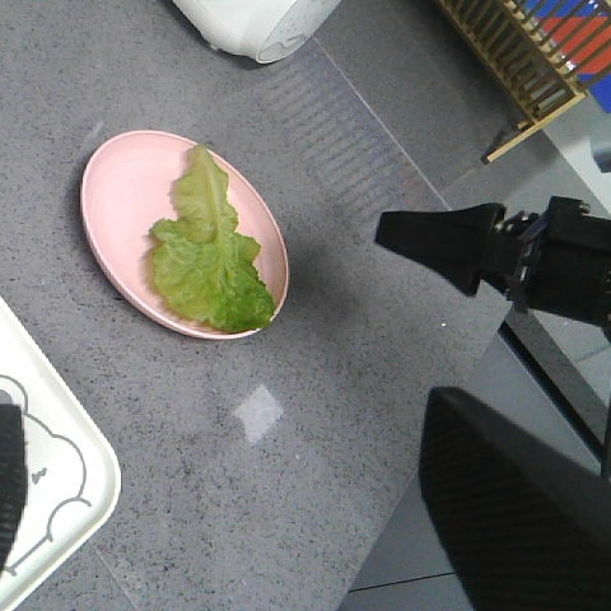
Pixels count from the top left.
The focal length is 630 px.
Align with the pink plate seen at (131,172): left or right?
Left.
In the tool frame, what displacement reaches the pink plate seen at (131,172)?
6.8 cm left, then 4.1 cm down, then 42.9 cm forward.
